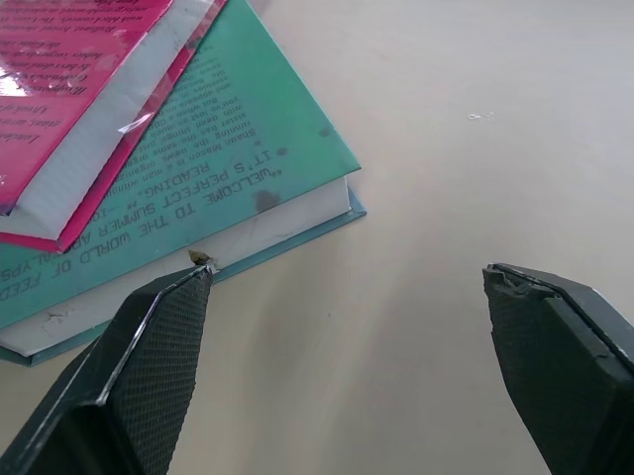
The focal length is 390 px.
I want the one farther from the camera, pixel 230,203 or pixel 179,320. Use a full sentence.
Seen from the camera, of pixel 230,203 and pixel 179,320 the further one is pixel 230,203.
What's the depth of pixel 423,221 in this frame? (Unit: inches) Use a full sentence.
The estimated depth of pixel 423,221 from the camera is 6.2 in.
How far is it from pixel 305,179 over to pixel 423,221? (Unit: inches) Use a full sentence.
A straight line from pixel 305,179 to pixel 423,221 would be 2.0 in long.
what depth is pixel 277,302 at
(Unit: inches) Use a full sentence.
Seen from the camera, pixel 277,302 lies at a depth of 5.9 in.
Please report the distance between the lens and pixel 305,179. (Unit: inches) Use a full sentence.
The estimated depth of pixel 305,179 from the camera is 5.6 in.
